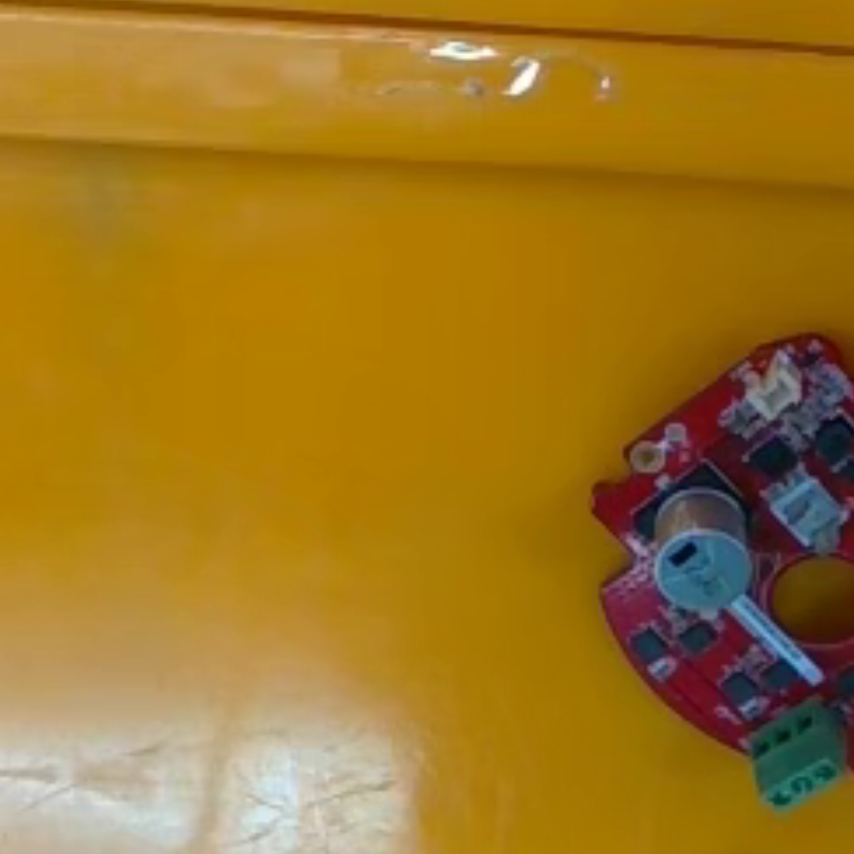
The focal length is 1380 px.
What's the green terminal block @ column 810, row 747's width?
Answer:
0.7 inches
